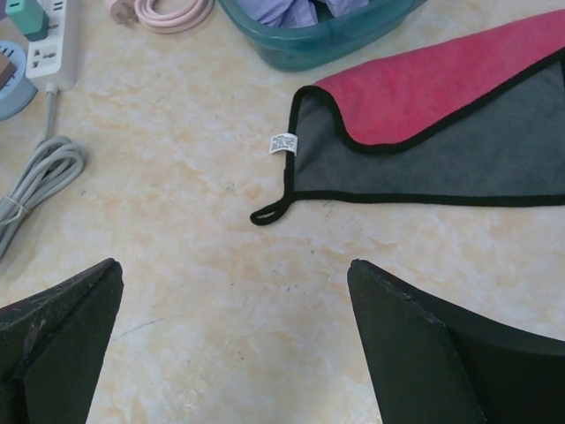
[INFO] point 162,363 depth estimate: 0.35 m
[INFO] lens-to-point 339,80 distance: 0.41 m
[INFO] point 493,376 camera range: 0.07 m
[INFO] deeper object, point 428,24 vs point 548,283: Point 428,24
[INFO] spatial distance point 339,80 to point 227,73: 0.14 m
[INFO] point 52,262 distance to camera: 0.39 m
[INFO] point 227,73 camera distance: 0.46 m
